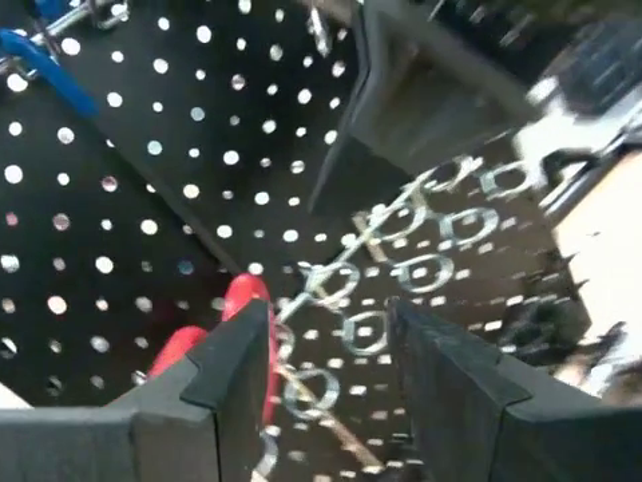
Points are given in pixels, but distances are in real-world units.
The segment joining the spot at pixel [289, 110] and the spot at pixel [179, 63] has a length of 57 mm.
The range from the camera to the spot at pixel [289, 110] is 219 mm.
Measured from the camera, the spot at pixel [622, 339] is 326 mm away.
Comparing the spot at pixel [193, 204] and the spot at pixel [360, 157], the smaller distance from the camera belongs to the spot at pixel [360, 157].
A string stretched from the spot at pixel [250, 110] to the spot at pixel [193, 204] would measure 54 mm.
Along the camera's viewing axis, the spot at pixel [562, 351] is 354 mm out.
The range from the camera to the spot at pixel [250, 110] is 209 mm.
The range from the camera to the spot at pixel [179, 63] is 191 mm.
